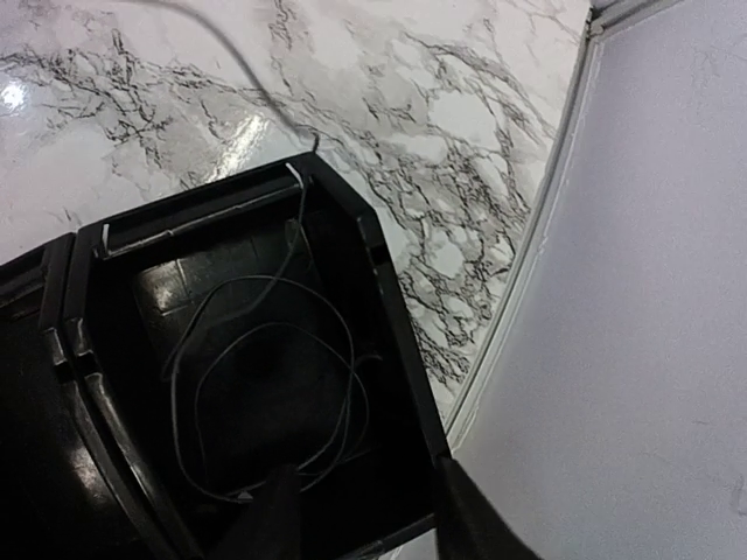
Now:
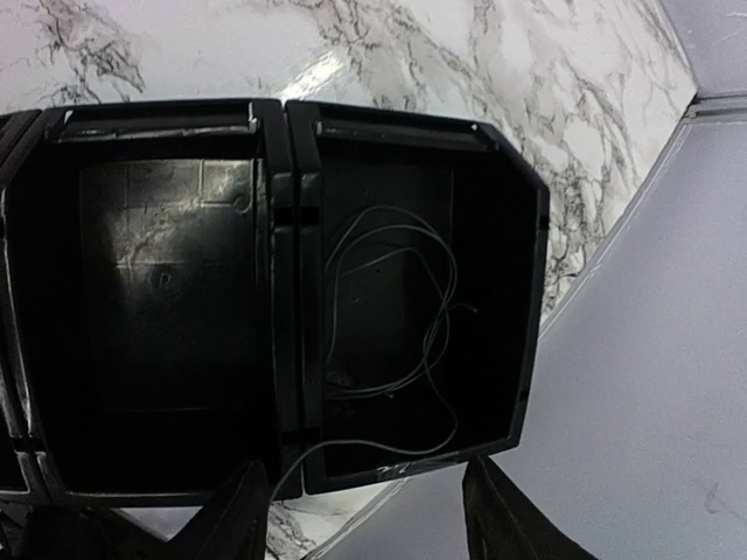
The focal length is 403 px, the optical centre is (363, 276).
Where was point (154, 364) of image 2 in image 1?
[82, 507]
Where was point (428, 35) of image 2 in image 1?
[222, 82]
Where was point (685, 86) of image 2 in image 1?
[575, 4]
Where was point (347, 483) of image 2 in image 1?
out of view
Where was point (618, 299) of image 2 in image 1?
[571, 274]
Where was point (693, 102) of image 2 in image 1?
[594, 16]
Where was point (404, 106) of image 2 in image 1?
[216, 172]
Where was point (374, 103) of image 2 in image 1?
[181, 185]
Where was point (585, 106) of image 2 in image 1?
[448, 74]
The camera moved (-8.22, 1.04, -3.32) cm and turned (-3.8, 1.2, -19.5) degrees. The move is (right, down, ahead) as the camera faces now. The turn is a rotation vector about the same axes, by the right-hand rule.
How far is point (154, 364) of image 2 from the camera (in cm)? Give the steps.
In image 1: (82, 507)
Lens distortion: too large to triangulate
Estimated depth ≈ 20.3 cm
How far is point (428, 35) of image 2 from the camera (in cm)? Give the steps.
In image 1: (222, 82)
Lens distortion: too large to triangulate
Estimated depth ≈ 22.4 cm
